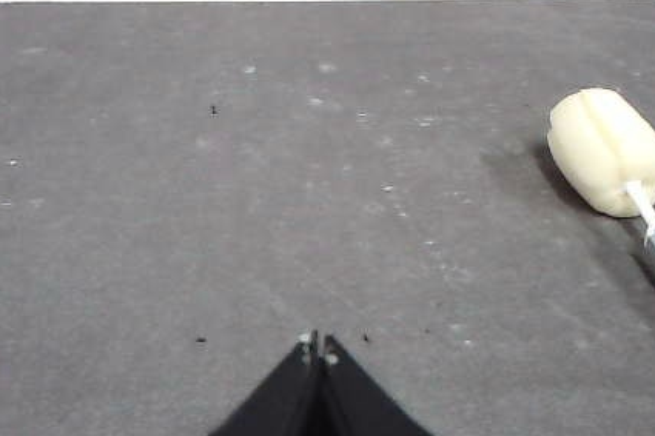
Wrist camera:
Q: How wide is the sponge where the fingers would close on it?
A: Roughly 5.2 cm.
Q: From where this photo was taken, how far away is the sponge?
A: Roughly 38.5 cm.
Q: How long is the sponge physically?
A: Roughly 8.0 cm.
